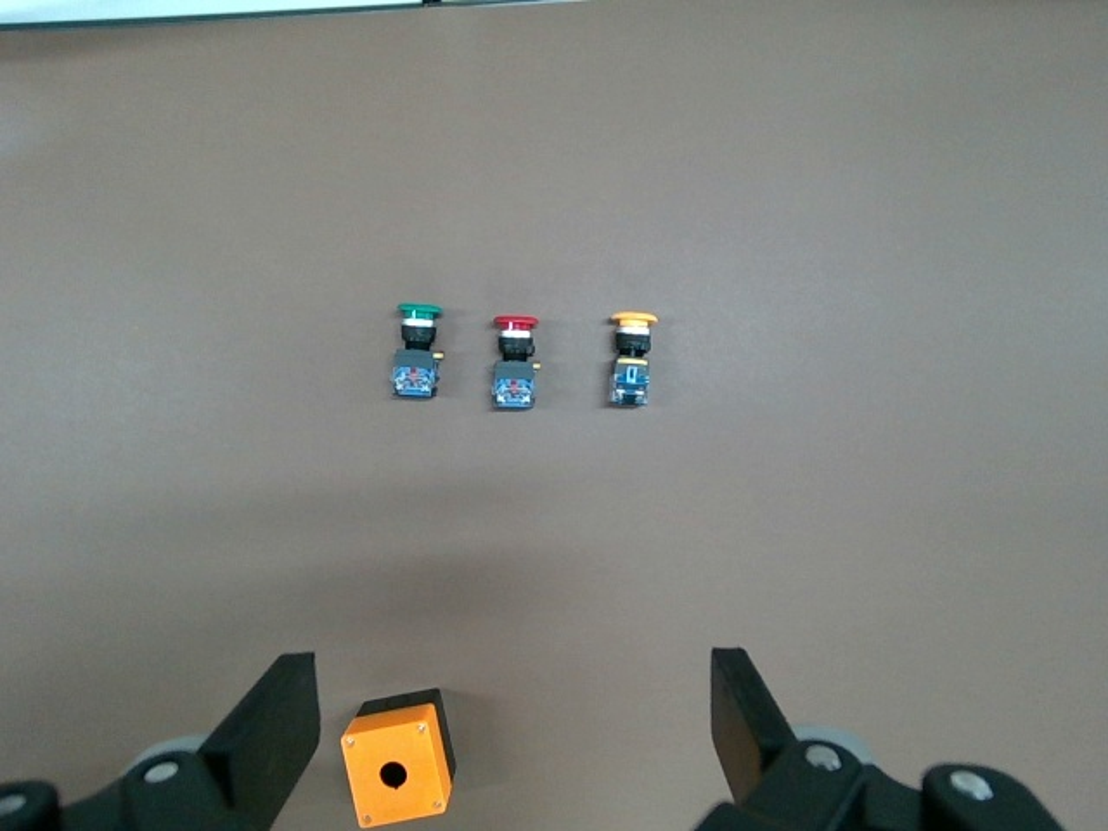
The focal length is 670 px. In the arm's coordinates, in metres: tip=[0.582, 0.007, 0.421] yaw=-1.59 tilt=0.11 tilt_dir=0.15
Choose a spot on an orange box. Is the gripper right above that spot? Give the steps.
Orange box: pixel (399, 753)
Going straight down, the gripper lands at: (550, 479)
Error right in the picture ≈ -0.126 m
Error up in the picture ≈ -0.215 m
Picture right, in the arm's axes = (cos(yaw), sin(yaw)) = (cos(-1.59), sin(-1.59)) = (-0.019, -1.000)
Picture up, in the arm's axes = (-sin(yaw), cos(yaw)) = (1.000, -0.019)
Move = error right × picture right + error up × picture up = -0.126 × (-0.019, -1.000) + (-0.215) × (1.000, -0.019) = (-0.213, 0.130) m
Target = tip + move = (0.582, 0.007) + (-0.213, 0.130) = (0.369, 0.137) m
Distance to move = √((-0.213)² + 0.130²) = 0.250 m
Lined up (within 0.02 m)? 0.250 ≥ 0.02, so no
